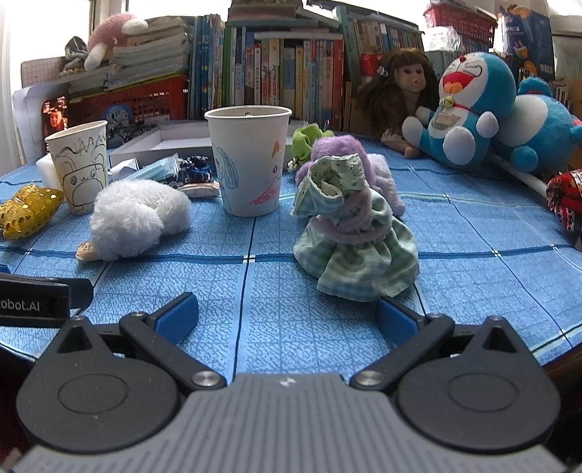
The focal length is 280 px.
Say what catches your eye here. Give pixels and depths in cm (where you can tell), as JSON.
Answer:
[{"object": "purple plush", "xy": [345, 150]}, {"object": "green checked doll dress", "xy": [352, 236], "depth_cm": 15.7}]

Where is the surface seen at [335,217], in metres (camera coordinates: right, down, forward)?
(0.025, -0.011, 0.158)

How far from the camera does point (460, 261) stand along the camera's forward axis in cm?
19.5

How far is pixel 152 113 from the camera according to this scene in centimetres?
55.1

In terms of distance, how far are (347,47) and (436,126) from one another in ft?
1.011

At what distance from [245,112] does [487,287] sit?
0.868 ft

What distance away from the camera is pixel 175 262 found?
0.183 meters

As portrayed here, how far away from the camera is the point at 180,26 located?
47.6 cm

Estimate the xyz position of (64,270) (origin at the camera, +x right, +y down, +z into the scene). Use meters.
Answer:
(-0.176, 0.028, 0.163)

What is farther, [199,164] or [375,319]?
[199,164]

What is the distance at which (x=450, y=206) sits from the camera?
28.1cm

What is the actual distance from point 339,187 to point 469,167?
0.369 meters

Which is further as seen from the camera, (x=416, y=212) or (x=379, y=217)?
(x=416, y=212)

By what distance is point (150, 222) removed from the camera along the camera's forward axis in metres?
0.176

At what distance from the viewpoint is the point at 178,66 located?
1.604 ft

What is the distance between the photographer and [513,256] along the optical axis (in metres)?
0.202

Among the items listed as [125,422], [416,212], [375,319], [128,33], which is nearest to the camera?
[125,422]

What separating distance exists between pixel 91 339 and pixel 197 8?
94.1cm
